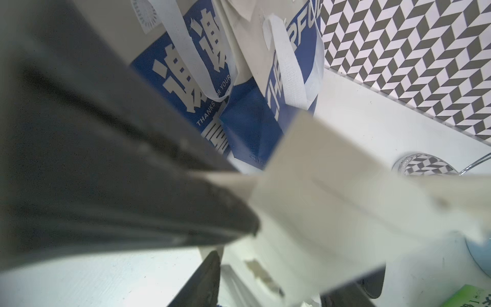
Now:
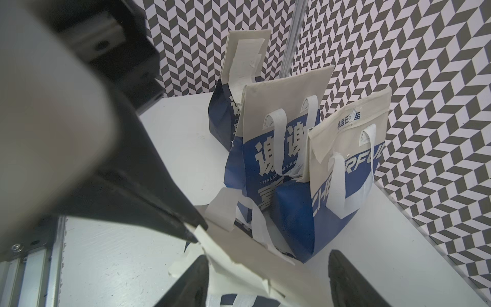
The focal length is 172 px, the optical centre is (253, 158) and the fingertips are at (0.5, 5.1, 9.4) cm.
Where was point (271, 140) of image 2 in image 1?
[175, 51]
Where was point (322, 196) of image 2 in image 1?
[276, 91]
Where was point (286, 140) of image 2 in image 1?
[199, 46]
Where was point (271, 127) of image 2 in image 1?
[158, 25]
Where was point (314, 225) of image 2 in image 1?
[283, 131]
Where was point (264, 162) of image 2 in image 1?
[185, 91]
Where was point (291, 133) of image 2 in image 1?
[201, 32]
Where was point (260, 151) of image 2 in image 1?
[168, 76]
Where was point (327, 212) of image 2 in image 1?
[290, 111]
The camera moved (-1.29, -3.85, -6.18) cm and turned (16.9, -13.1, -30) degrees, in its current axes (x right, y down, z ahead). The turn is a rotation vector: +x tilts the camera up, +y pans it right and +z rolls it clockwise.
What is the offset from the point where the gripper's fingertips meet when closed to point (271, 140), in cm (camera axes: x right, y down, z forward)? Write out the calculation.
Same point in image 1: (175, 51)
Lens distortion: small
With the camera's turn undone = (175, 51) rotated by (-16.9, 13.1, 30) degrees = (265, 102)
Parallax in y = 102 − 140 = -38 px
Pixels from centre = 102 − 158 = -56 px
Depth = (focal length × move down − pixels from centre × move ahead) ÷ parallax = (172 × (-3.85) − (-56) × (-6.18)) ÷ (-38) = (-662.2 − 346.08) ÷ (-38) = -1008.28 ÷ (-38) = 26.5 cm
Right of the camera ≈ 2.8 cm
Down from the camera ≈ -2.6 cm
From the fingertips = (right, down, depth) − fingertips = (2.8, -2.6, 26.5) − (0.5, 5.1, 9.4) = (2.3, -7.7, 17.1) cm
Is that point where the fingertips would close? no
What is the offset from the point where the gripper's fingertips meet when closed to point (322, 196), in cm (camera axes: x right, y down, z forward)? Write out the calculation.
Same point in image 1: (276, 91)
Lens distortion: small, but non-square pixels can throw off triangulation
Estimated depth ≈ 25.5 cm
Right of the camera ≈ 10.1 cm
Down from the camera ≈ 5.3 cm
From the fingertips = (right, down, depth) − fingertips = (10.1, 5.3, 25.5) − (0.5, 5.1, 9.4) = (9.6, 0.2, 16.1) cm
Is that point where the fingertips would close? no
